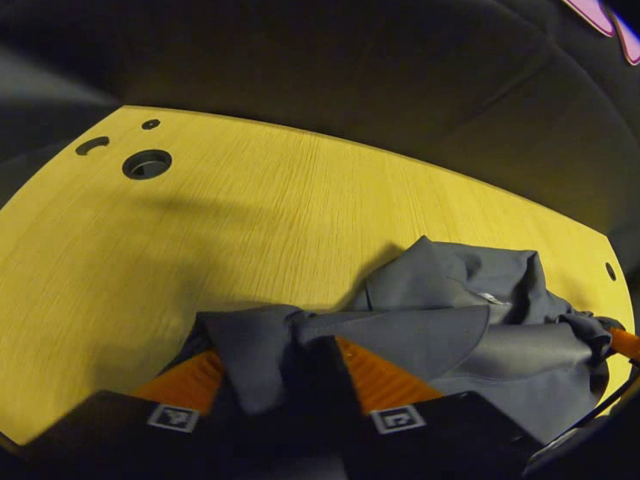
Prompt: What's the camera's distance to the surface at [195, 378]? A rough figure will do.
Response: Close to 9 centimetres.

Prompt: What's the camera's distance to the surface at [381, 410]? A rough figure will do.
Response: Close to 7 centimetres.

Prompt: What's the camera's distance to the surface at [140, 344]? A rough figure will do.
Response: Close to 14 centimetres.

